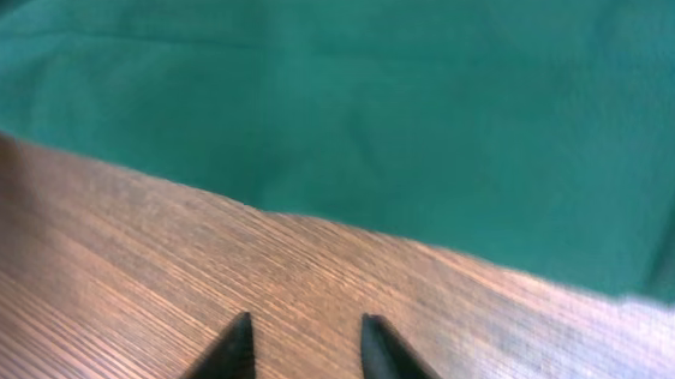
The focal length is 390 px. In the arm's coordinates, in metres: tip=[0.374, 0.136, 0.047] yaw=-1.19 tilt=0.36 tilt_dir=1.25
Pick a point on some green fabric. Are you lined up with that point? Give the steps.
Green fabric: at (458, 112)
Where the gripper would land: (360, 250)
Gap right in the image ≈ 0.032 m
Gap up in the image ≈ 0.053 m
Image right, in the arm's axes = (cos(yaw), sin(yaw)) = (cos(-1.19), sin(-1.19)) = (0.372, -0.928)
Image up, in the arm's axes = (-sin(yaw), cos(yaw)) = (0.928, 0.372)
Move = gap right × image right + gap up × image up = 0.032 × (0.372, -0.928) + 0.053 × (0.928, 0.372) = (0.061, -0.010) m
New position = tip + move = (0.374, 0.136) + (0.061, -0.010) = (0.435, 0.126) m
Distance to move = √(0.061² + (-0.010)²) = 0.062 m
Lined up (within 0.02 m)? 0.062 ≥ 0.02, so no
